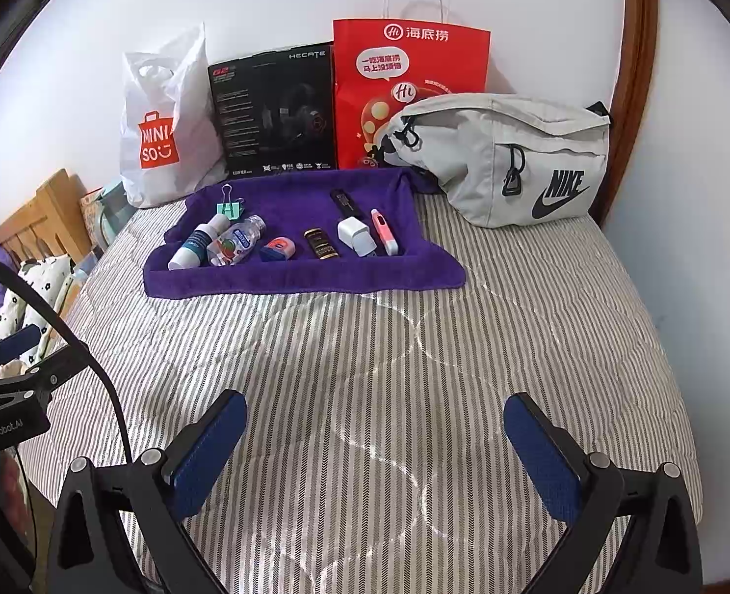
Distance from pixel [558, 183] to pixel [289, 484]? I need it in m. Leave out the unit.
0.466
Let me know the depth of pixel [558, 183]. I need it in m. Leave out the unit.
0.336
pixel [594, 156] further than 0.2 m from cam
yep
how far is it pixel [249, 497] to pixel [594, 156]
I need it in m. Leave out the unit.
0.617
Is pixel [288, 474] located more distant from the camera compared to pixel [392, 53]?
nope
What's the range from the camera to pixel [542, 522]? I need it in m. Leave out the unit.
0.157
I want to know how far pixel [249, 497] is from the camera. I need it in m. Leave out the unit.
0.185
